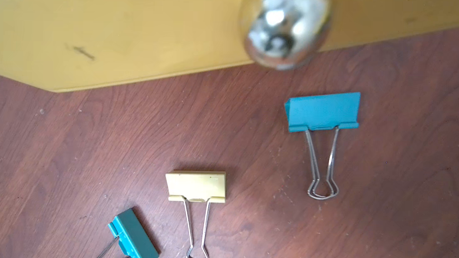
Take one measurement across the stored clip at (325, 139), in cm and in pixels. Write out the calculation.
Real size: about 8.0 cm
Endpoints: (322, 95), (331, 197)
Size in pixels = sqrt((331 - 322)^2 + (197 - 95)^2) = 102 px
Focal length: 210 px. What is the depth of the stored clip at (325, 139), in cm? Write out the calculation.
Distance = focal length * real size / size in pixels = 210 * 8.0 / 102 = 16.5 cm
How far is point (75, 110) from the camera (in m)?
0.213
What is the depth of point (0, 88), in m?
0.225
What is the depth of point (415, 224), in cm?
17.0
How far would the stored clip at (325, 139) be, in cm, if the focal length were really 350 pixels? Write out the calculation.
Distance = focal length * real size / size in pixels = 350 * 8.0 / 102 = 27.5 cm
